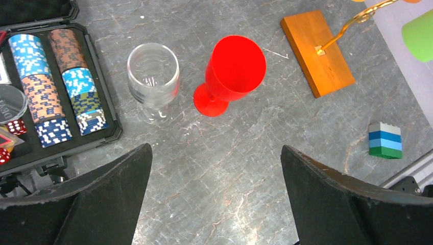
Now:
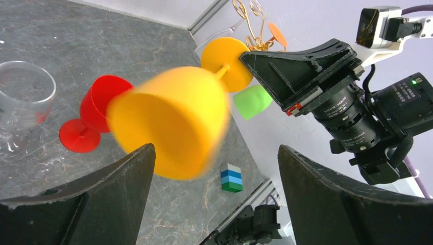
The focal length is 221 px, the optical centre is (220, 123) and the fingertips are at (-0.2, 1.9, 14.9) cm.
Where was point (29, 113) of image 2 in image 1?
[164, 94]
